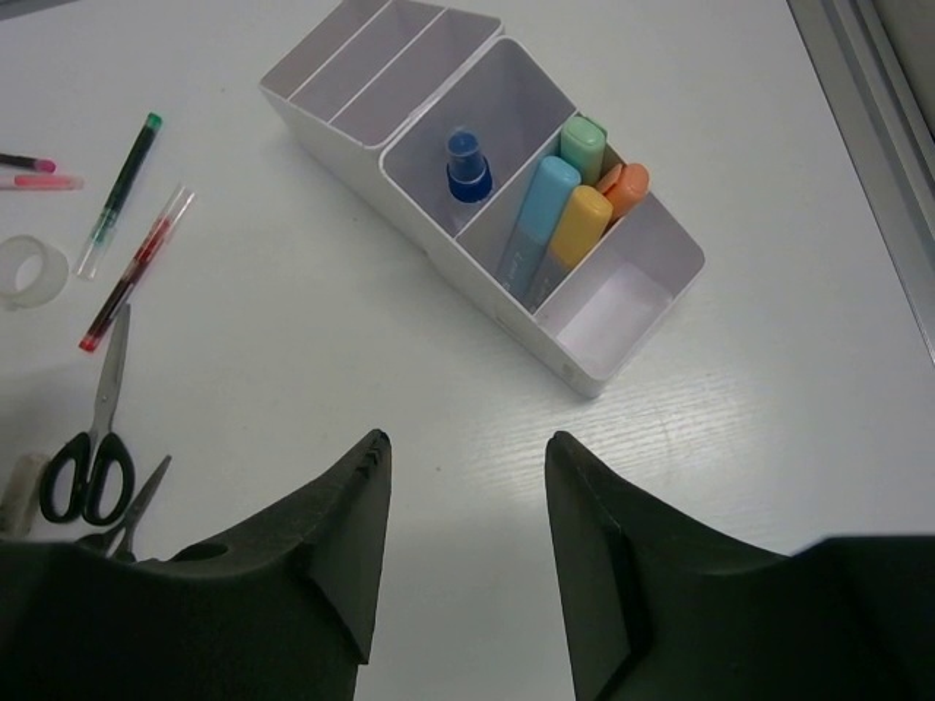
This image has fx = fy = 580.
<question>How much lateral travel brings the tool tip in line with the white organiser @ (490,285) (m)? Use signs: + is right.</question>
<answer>0.011</answer>
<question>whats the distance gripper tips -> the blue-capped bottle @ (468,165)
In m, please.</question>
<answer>0.172</answer>
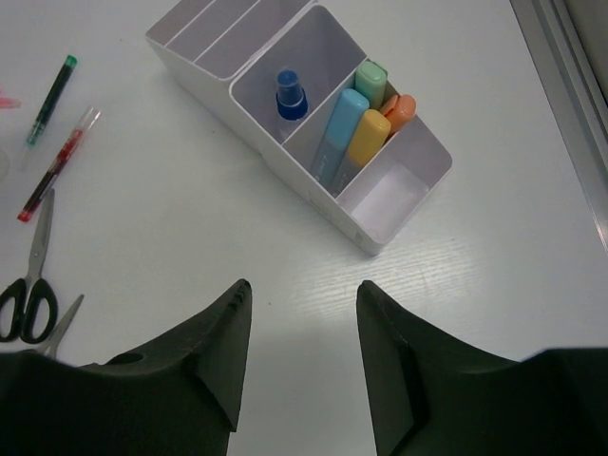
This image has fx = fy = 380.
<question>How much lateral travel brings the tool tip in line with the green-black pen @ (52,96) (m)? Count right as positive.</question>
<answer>-0.279</answer>
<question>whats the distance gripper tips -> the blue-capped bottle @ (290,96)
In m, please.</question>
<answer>0.162</answer>
